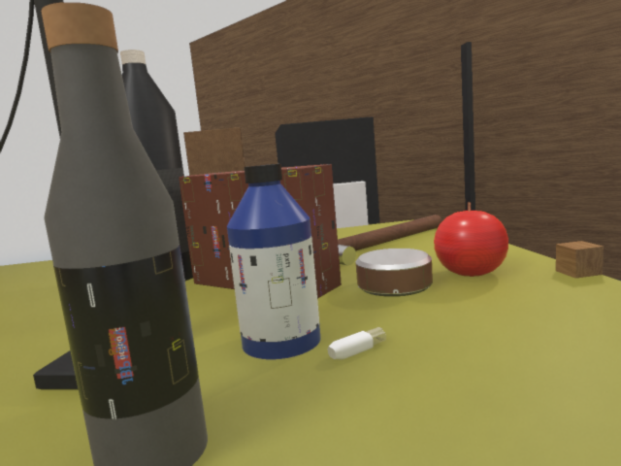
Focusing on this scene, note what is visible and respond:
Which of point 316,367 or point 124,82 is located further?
point 124,82

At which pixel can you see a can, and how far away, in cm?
(394, 272), 45.3 cm

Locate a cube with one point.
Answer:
[579, 259]

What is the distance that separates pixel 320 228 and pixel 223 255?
0.454 feet

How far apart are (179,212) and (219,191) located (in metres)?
0.102

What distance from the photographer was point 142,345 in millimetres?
206

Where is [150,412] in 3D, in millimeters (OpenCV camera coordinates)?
(-78, 87, 212)

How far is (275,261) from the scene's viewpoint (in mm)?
329

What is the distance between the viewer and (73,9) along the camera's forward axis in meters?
0.191

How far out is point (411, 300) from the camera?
1.463 feet

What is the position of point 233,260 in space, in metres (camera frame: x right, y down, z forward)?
(-0.062, 0.022, 0.346)

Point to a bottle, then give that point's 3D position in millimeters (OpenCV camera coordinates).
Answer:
(273, 269), at (-28, 28, 330)

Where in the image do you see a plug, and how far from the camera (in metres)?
(356, 344), 0.334 metres

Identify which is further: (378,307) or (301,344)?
(378,307)

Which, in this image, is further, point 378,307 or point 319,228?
point 319,228

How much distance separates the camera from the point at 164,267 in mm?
212

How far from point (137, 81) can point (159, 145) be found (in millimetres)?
87

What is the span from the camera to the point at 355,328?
38.8 centimetres

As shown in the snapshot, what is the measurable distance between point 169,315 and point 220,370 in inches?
5.30

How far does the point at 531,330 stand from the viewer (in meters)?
0.352

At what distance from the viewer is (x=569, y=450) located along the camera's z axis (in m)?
0.215
